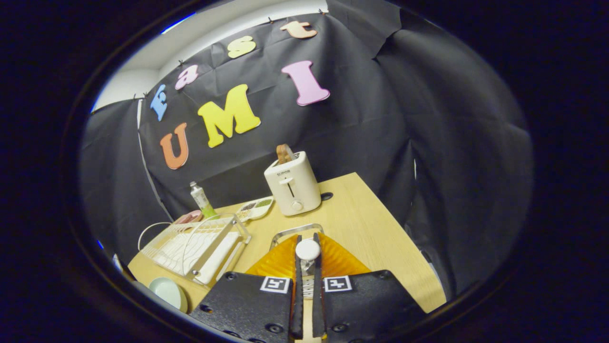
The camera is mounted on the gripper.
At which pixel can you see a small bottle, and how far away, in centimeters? (201, 198), 52.5 cm
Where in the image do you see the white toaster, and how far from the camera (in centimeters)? (292, 185), 38.8 cm
